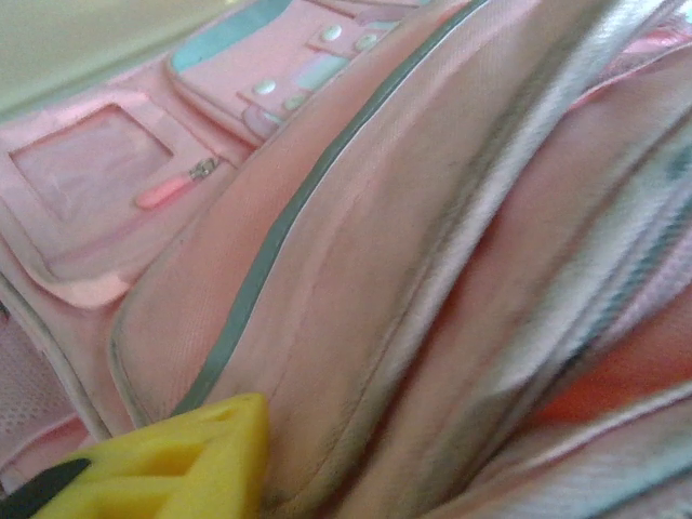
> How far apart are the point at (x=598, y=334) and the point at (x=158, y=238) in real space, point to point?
approx 0.193 meters
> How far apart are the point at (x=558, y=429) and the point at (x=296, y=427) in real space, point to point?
approx 0.047 meters
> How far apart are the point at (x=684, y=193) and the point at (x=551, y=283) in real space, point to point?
approx 0.025 meters
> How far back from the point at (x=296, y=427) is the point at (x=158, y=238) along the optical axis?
The point at (x=158, y=238) is farther by 0.122 meters.
